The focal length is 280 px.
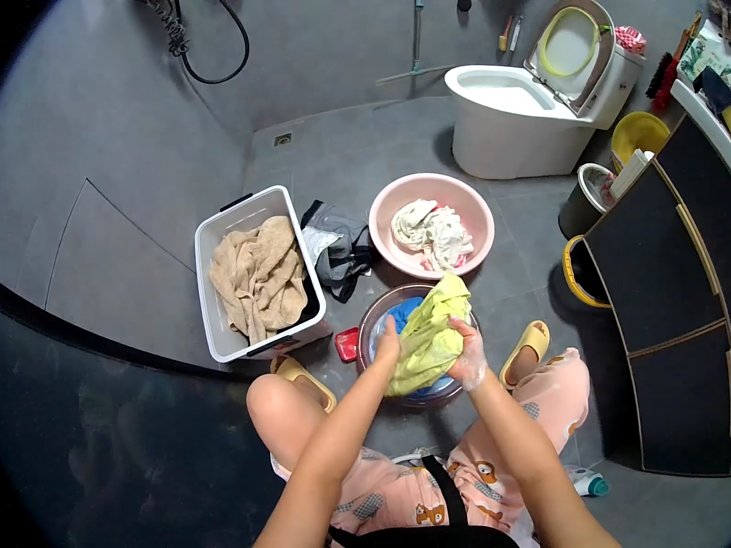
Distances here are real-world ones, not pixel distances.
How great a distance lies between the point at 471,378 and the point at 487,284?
23.01 inches

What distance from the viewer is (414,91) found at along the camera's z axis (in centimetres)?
129.7

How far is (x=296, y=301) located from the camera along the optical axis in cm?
77.2

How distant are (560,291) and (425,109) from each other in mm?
1119

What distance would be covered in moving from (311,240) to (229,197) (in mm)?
474

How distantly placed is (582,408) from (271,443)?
502 mm

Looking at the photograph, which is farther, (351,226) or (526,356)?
(351,226)

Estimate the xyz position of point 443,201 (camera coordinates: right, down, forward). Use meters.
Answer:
(0.281, -0.267, 0.980)

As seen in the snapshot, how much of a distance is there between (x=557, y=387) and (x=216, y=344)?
2.671ft

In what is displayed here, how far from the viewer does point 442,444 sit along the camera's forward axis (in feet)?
2.466

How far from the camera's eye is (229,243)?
785 millimetres

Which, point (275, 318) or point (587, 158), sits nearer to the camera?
point (275, 318)

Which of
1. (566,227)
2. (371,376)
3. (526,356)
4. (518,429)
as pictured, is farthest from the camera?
(566,227)

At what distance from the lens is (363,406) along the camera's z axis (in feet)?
1.274

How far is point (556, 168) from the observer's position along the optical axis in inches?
39.31

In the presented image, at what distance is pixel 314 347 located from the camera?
34.16 inches

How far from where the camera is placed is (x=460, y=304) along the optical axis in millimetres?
455

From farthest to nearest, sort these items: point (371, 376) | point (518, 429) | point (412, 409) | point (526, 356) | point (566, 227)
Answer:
1. point (566, 227)
2. point (412, 409)
3. point (526, 356)
4. point (371, 376)
5. point (518, 429)

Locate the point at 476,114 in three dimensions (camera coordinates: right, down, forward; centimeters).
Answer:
(37.3, -56.1, 80.9)

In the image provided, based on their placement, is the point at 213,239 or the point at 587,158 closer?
the point at 213,239

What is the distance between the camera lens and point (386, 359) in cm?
47.0

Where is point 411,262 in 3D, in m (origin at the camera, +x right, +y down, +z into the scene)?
(0.156, -0.039, 0.942)

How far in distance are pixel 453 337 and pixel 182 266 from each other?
709 mm
